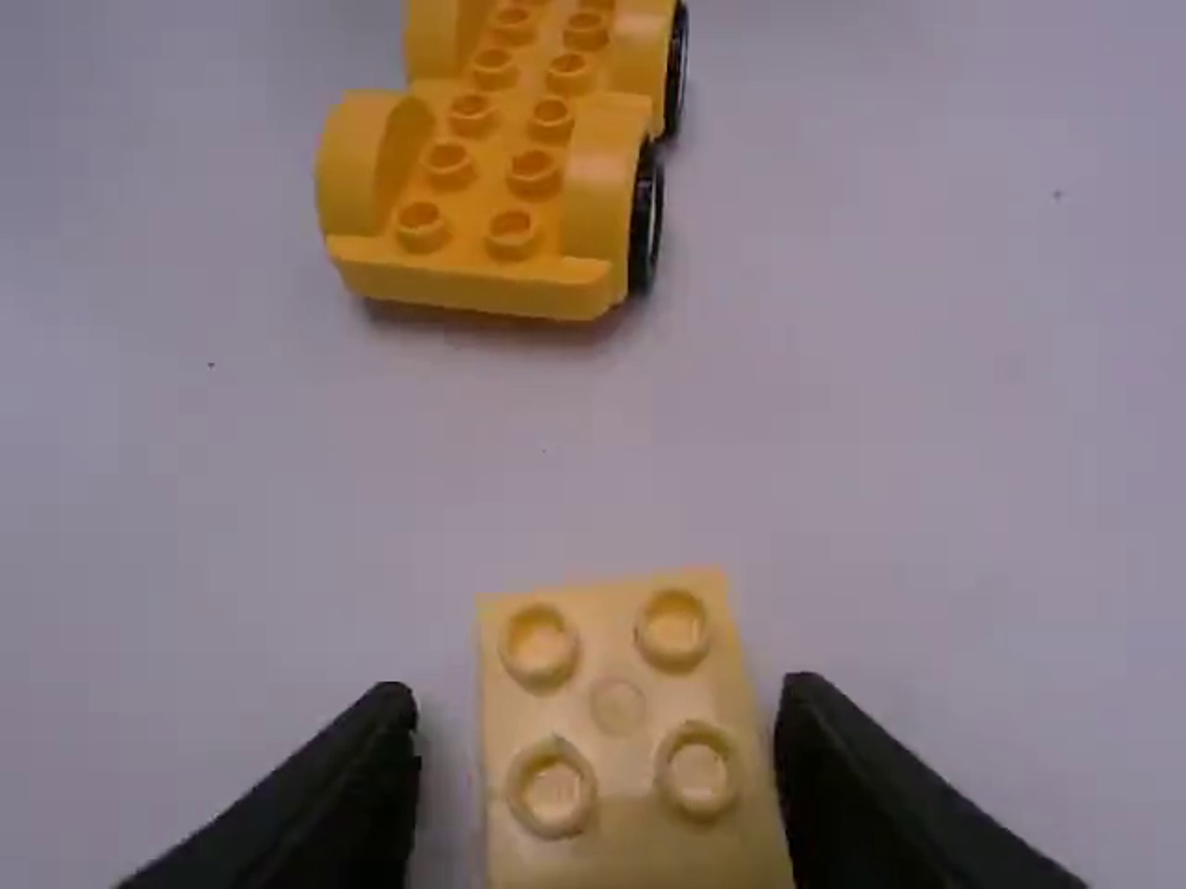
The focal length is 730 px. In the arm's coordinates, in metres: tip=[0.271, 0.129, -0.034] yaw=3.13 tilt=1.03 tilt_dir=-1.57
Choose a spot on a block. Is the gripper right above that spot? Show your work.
Block: pixel (621, 743)
Where the gripper would land: (600, 719)
Gap right in the image ≈ 0.003 m
Gap up in the image ≈ -0.004 m
Image right, in the arm's axes = (cos(yaw), sin(yaw)) = (cos(3.13), sin(3.13)) = (-1.000, 0.012)
Image up, in the arm's axes = (-sin(yaw), cos(yaw)) = (-0.012, -1.000)
Move = gap right × image right + gap up × image up = 0.003 × (-1.000, 0.012) + (-0.004) × (-0.012, -1.000) = (-0.003, 0.004) m
Goal = tip + move = (0.271, 0.129) + (-0.003, 0.004) = (0.268, 0.133) m
Length of the move = √((-0.003)² + 0.004²) = 0.005 m
Lined up (within 0.02 m)? 0.005 < 0.02, so yes
